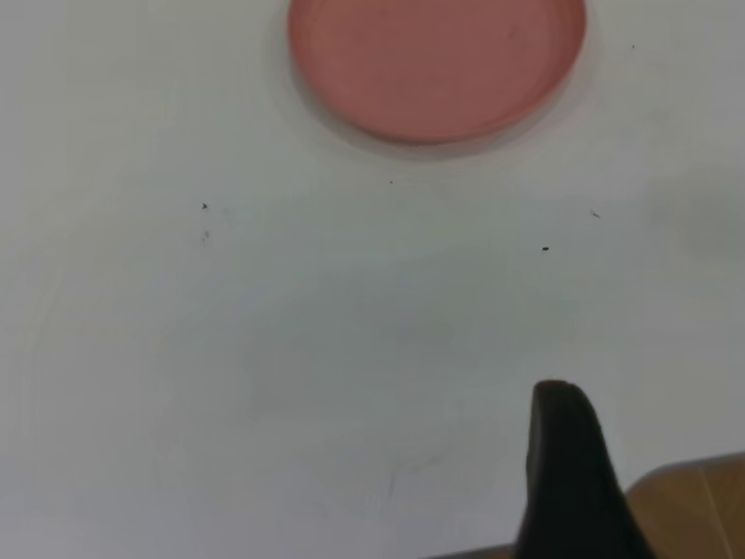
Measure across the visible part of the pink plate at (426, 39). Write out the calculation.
Actual span ≈ 19.4 cm
Edge pixels: (289, 40), (581, 40)
Span in the image = 581 − 289 = 292 px
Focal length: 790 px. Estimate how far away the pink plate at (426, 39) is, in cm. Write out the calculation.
Depth = focal length × actual span ÷ span in the image = 790 × 19.4 ÷ 292 = 52.5 cm
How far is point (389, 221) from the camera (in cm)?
48.3
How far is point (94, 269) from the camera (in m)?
0.479
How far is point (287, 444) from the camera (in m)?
0.426
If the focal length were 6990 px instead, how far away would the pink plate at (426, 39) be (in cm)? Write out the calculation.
Depth = focal length × actual span ÷ span in the image = 6990 × 19.4 ÷ 292 = 464.4 cm
